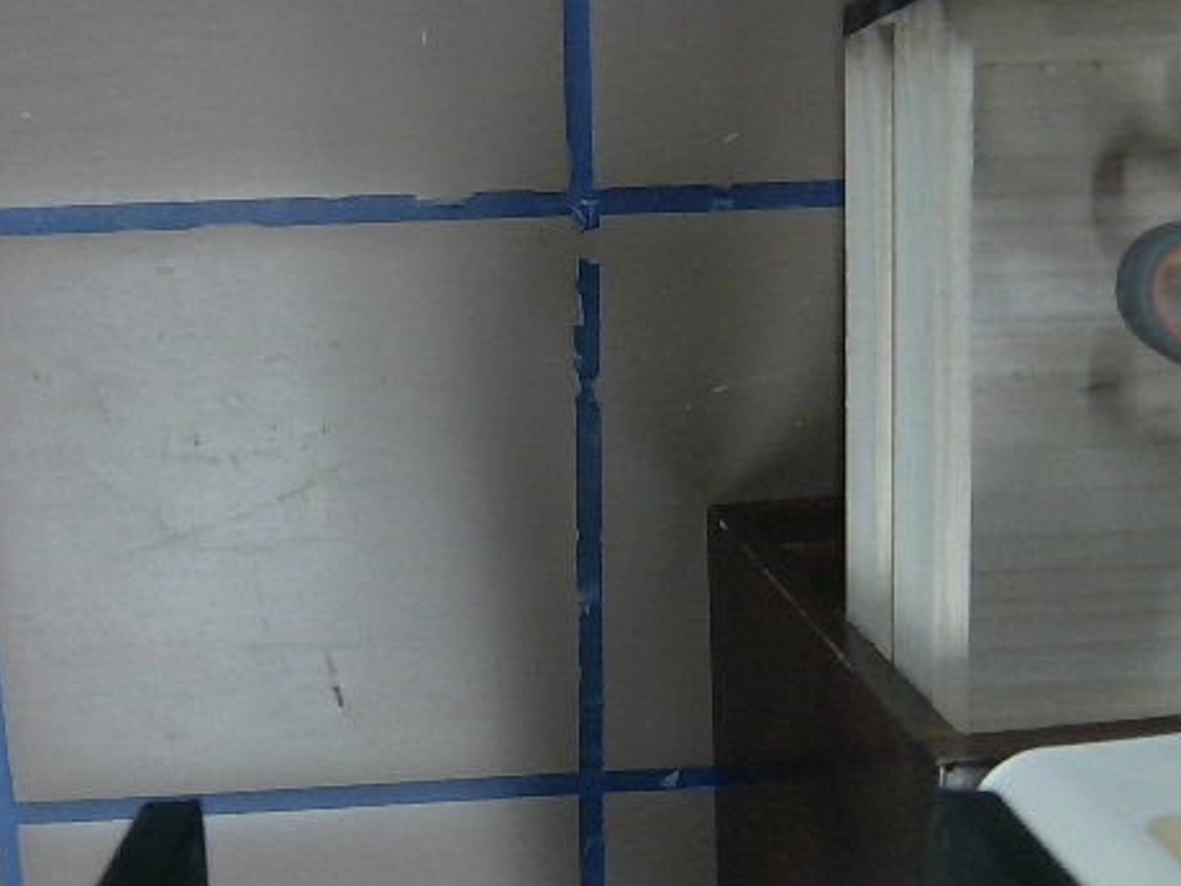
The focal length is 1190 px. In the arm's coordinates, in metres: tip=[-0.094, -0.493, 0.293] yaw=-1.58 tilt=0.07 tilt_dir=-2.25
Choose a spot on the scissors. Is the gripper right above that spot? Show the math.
Scissors: pixel (1169, 244)
Going straight down, the gripper lands at: (461, 426)
Gap right in the picture: about 0.200 m
Gap up in the picture: about 0.070 m
Picture right, in the arm's axes = (cos(yaw), sin(yaw)) = (cos(-1.58), sin(-1.58)) = (-0.009, -1.000)
Picture up, in the arm's axes = (-sin(yaw), cos(yaw)) = (1.000, -0.009)
Move = gap right * picture right + gap up * picture up = 0.200 * (-0.009, -1.000) + 0.070 * (1.000, -0.009) = (0.068, -0.201) m
Target = tip + move = (-0.094, -0.493) + (0.068, -0.201) = (-0.026, -0.694) m
Length of the move = sqrt(0.068^2 + (-0.201)^2) = 0.212 m
Lined up (within 0.02 m)? 0.212 >= 0.02, so no
